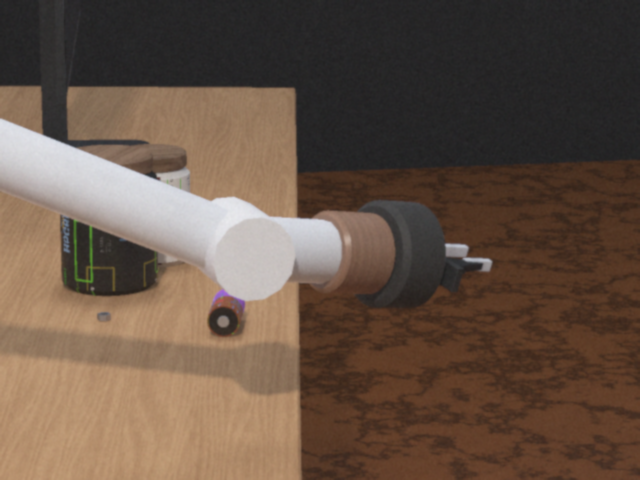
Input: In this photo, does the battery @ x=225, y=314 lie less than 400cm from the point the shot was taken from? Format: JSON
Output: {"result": true}
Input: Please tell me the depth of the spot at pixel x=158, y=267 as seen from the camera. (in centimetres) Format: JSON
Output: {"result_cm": 177}
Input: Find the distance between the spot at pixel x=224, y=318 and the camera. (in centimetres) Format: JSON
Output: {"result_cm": 157}
